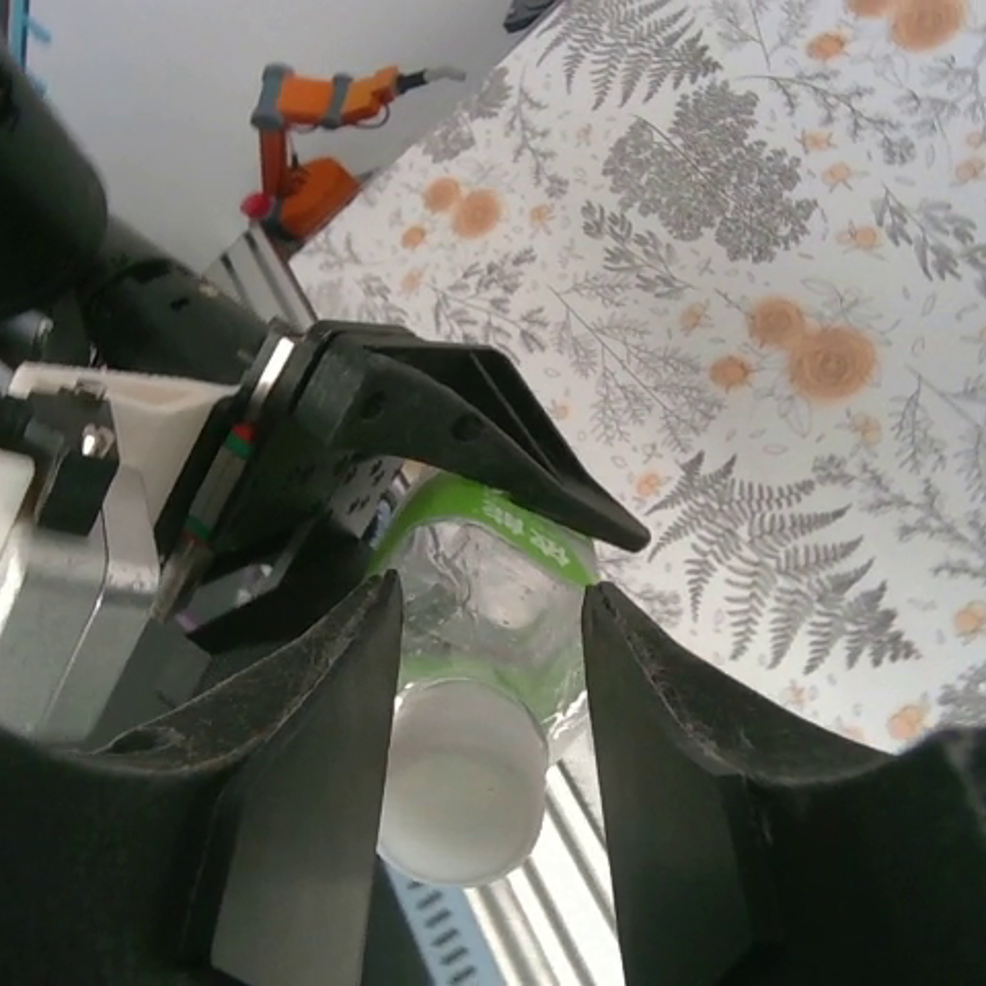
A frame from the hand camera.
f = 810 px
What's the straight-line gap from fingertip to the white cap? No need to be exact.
The white cap is 3 cm away.
